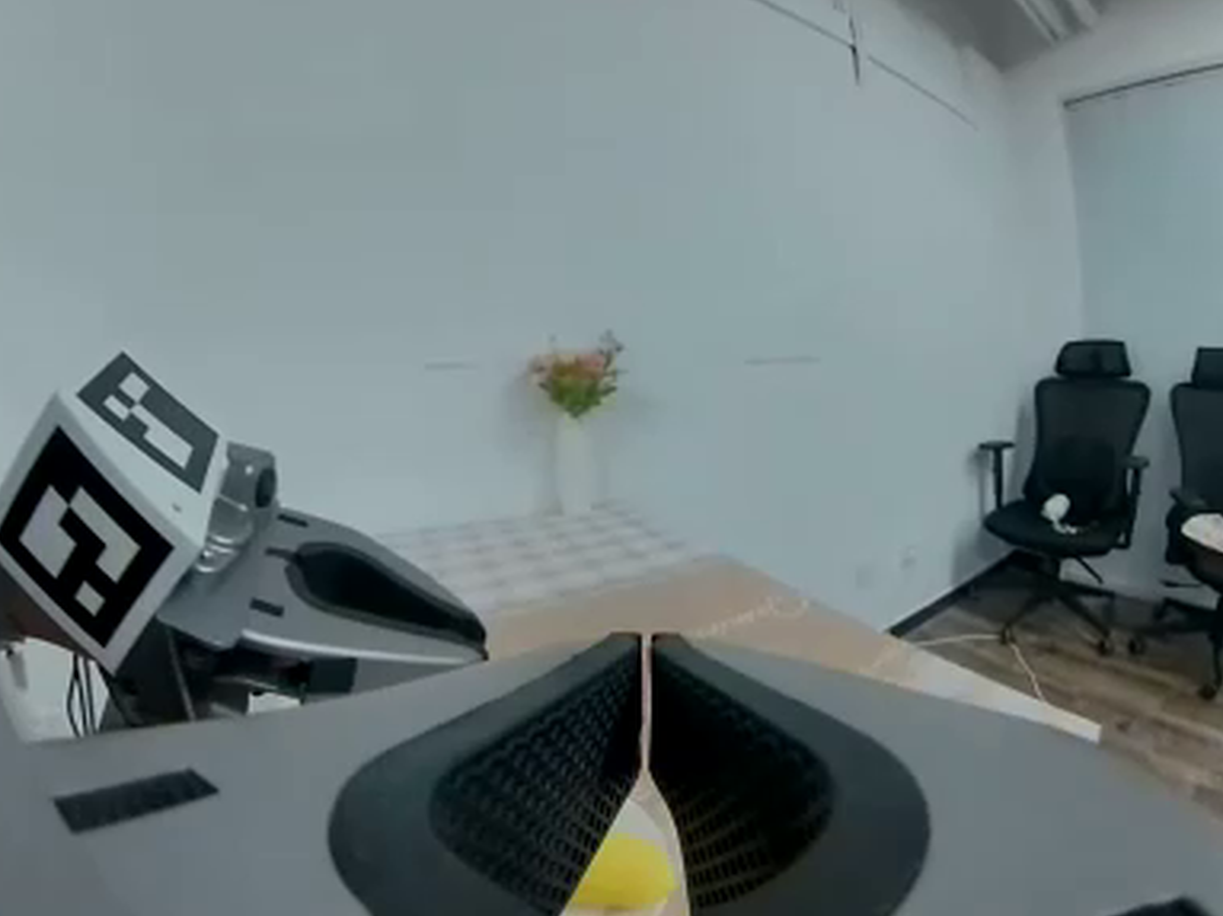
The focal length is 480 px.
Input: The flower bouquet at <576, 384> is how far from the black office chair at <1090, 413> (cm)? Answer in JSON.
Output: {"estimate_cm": 210.7}
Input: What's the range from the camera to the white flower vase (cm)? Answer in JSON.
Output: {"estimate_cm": 92.7}
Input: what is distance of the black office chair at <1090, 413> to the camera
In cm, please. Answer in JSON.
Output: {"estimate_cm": 163.3}
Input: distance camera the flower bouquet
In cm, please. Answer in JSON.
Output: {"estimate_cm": 87.6}
